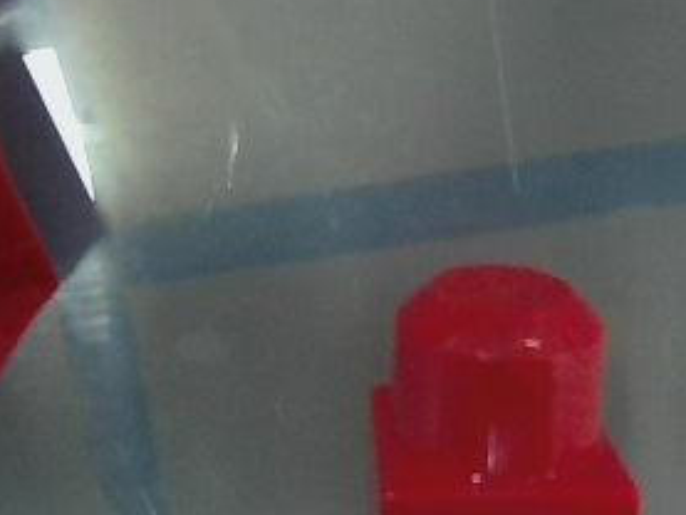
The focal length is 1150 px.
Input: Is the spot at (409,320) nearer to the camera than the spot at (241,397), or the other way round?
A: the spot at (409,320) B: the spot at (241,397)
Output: A
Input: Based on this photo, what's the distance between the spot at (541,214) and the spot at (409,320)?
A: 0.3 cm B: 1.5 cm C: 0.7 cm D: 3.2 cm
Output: D
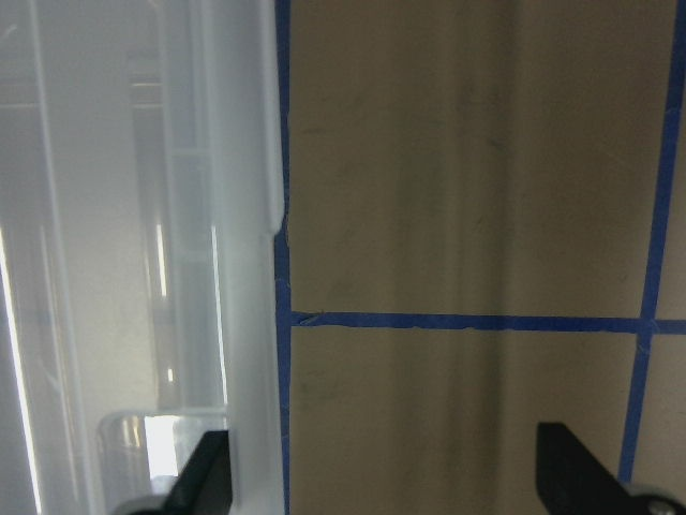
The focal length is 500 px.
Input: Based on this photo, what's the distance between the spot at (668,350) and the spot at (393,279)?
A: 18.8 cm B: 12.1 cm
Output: A
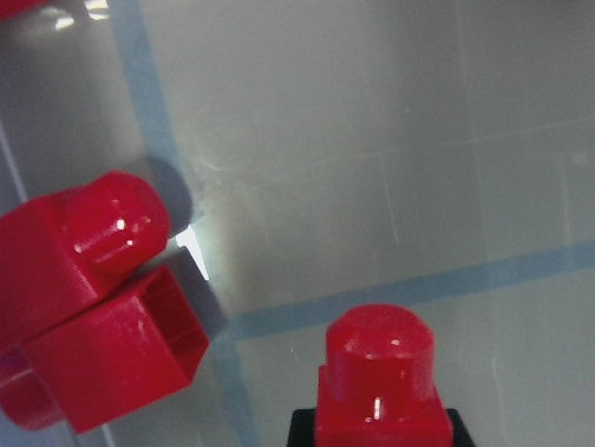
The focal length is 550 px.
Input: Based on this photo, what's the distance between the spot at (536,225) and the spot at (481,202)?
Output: 2.1 cm
